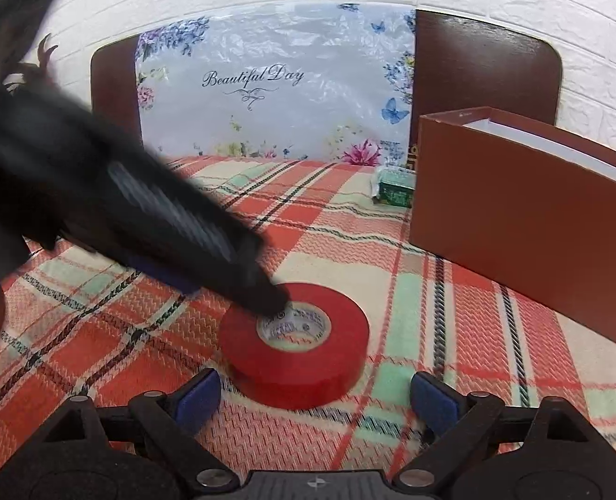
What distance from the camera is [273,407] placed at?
0.419 ft

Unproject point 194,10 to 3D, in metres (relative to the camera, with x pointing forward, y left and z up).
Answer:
(0.449, 0.189, 0.404)

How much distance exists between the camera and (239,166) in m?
0.436

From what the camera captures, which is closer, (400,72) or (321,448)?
(321,448)

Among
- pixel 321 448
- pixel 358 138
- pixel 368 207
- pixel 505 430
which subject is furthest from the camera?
pixel 358 138

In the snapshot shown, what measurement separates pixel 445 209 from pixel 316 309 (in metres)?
0.134

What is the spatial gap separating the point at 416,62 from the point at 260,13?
0.232 meters

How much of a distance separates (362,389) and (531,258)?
14.6 cm

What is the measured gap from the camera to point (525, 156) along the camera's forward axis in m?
0.170

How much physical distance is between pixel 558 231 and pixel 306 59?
391 millimetres

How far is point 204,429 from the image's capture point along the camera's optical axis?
11.7cm

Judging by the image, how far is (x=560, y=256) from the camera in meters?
0.175

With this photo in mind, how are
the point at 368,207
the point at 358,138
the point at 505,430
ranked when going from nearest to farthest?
1. the point at 505,430
2. the point at 368,207
3. the point at 358,138

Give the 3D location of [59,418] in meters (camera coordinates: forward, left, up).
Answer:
(0.063, 0.065, -0.040)

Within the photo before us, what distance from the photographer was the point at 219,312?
0.598ft

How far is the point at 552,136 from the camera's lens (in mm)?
275

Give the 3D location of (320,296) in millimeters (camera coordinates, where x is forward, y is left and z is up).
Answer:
(157, -6, -21)

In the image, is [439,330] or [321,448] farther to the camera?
[439,330]

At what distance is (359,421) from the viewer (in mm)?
122

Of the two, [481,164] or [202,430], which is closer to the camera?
[202,430]

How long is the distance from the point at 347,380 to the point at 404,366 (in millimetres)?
35

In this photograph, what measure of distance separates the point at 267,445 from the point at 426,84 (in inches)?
17.31

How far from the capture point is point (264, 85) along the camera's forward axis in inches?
18.11
